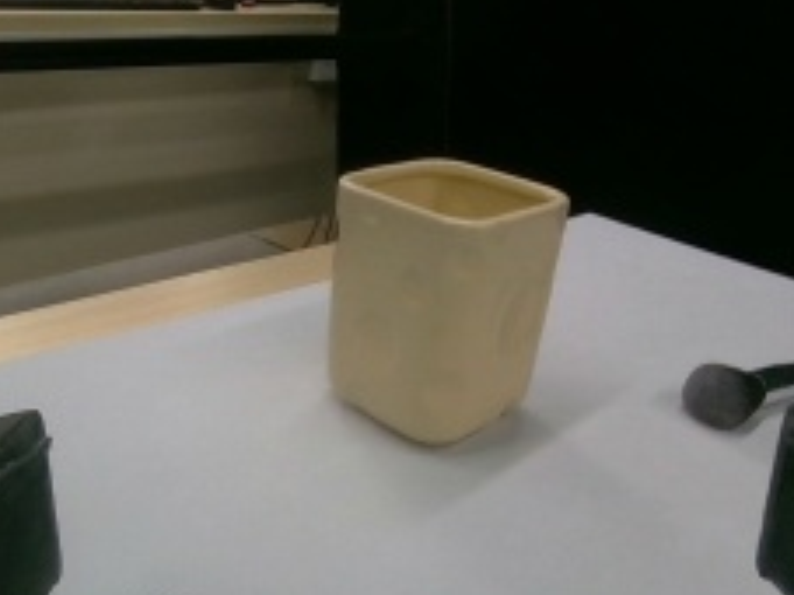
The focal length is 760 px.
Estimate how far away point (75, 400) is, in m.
0.365
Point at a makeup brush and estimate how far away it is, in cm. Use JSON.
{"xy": [725, 393], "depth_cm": 37.4}
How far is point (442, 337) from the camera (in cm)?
31.3
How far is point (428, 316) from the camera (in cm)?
31.1
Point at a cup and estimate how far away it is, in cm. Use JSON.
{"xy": [449, 222], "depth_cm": 29.0}
